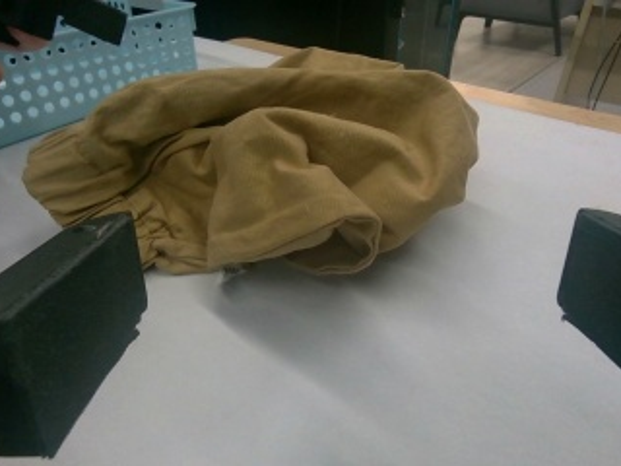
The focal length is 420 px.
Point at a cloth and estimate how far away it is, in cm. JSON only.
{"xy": [270, 154], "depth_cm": 18.7}
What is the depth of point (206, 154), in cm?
24.3
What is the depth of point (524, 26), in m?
3.651
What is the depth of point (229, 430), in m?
0.169
